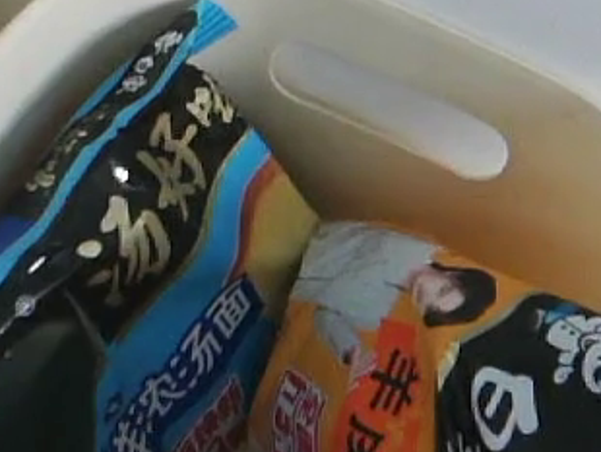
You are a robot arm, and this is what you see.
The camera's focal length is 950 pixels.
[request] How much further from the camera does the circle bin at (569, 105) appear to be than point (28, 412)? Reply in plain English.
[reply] The additional distance from the camera to the circle bin at (569, 105), beyond point (28, 412), is 14.0 cm.
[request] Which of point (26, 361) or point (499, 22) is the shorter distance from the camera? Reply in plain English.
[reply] Checking point (26, 361) against point (499, 22), the one with less depth is point (26, 361).
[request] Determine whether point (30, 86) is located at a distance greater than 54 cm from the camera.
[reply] No
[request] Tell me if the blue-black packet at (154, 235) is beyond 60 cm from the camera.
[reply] No
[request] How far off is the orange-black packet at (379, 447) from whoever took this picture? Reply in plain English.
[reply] The orange-black packet at (379, 447) sits 21.9 cm from the camera.
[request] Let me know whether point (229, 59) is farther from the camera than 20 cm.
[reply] Yes
